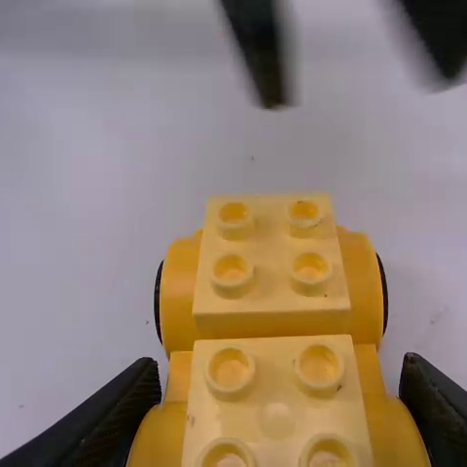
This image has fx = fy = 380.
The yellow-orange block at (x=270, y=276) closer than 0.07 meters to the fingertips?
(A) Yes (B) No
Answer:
(A) Yes
